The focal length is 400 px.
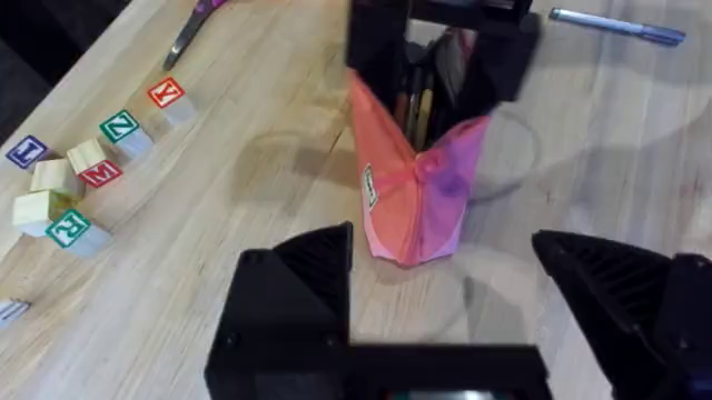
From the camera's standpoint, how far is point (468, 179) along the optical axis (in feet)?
1.11

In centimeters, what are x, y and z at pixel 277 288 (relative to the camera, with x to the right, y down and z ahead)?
(-2.4, 2.7, 12.9)

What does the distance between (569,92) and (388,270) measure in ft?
0.90

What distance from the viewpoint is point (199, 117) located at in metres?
0.43

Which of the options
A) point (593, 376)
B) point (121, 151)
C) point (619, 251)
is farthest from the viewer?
point (121, 151)

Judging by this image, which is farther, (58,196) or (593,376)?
(58,196)

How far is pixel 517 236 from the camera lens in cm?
36.7

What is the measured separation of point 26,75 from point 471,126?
6.293 ft

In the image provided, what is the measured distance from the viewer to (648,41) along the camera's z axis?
0.46m

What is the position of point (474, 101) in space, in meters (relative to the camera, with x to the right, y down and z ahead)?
(0.093, -0.079, 0.309)

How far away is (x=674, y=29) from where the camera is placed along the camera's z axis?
1.514 ft

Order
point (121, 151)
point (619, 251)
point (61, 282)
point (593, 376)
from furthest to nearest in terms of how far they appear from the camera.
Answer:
1. point (121, 151)
2. point (61, 282)
3. point (593, 376)
4. point (619, 251)

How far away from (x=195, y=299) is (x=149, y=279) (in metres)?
0.05

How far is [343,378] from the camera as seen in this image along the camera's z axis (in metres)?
0.10

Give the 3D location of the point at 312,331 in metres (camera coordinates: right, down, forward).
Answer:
(-0.011, 0.035, 0.111)

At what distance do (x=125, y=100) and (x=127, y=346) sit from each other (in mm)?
259

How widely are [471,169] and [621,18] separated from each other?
31.5cm

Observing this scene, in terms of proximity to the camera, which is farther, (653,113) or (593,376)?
(653,113)

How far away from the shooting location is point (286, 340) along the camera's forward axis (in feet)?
0.35

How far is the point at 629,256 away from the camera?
0.450ft

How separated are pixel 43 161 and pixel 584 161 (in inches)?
20.16

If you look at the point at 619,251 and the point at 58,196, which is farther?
the point at 58,196

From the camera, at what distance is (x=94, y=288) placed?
0.36 meters
